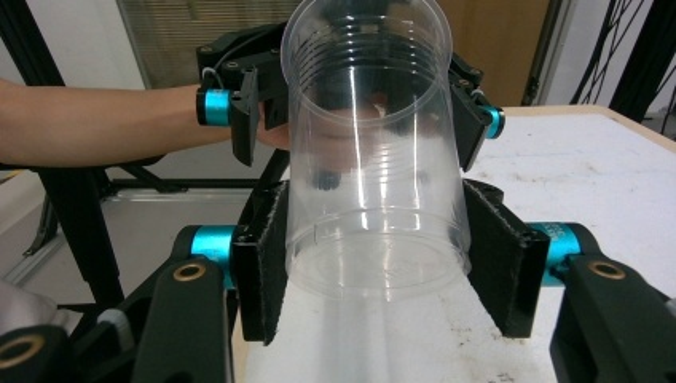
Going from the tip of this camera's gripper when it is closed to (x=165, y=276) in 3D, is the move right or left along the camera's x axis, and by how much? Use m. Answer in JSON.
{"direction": "left", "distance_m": 0.041}

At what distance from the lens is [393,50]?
9.3 cm

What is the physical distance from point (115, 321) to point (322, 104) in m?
0.065

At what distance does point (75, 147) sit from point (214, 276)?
365 mm

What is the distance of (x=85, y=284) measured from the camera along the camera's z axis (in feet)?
3.140

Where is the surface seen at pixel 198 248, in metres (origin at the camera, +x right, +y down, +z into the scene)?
(-0.030, 0.012, 0.074)

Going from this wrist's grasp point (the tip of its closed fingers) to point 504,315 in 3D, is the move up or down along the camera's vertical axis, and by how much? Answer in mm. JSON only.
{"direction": "down", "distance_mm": 22}

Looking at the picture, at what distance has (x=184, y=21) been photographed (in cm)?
197.5

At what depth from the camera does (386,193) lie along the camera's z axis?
0.078 m

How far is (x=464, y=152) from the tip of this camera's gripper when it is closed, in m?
0.072

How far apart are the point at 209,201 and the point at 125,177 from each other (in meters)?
0.357

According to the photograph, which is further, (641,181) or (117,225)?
(117,225)

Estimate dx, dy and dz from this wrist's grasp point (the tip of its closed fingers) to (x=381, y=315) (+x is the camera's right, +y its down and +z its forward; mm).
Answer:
(23, 84, 139)

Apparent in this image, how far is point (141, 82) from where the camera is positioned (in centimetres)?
214.4

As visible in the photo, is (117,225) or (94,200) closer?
(94,200)

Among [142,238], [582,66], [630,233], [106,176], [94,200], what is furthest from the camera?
[582,66]

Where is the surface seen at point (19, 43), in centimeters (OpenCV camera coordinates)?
(-89.1, -41.2, 96.8)

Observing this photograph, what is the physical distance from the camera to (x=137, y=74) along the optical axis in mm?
2120

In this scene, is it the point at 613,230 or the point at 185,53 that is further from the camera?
the point at 185,53

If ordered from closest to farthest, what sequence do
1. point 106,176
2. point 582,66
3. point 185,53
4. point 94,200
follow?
1. point 94,200
2. point 106,176
3. point 582,66
4. point 185,53

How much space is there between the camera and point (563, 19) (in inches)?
64.58

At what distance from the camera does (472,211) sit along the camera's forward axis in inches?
3.61

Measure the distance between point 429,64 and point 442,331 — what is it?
0.200 meters

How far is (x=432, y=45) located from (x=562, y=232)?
0.062 meters

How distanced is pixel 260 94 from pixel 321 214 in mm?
108

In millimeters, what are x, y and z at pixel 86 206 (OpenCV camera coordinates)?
(-327, 21, 449)

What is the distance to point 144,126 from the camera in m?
0.326
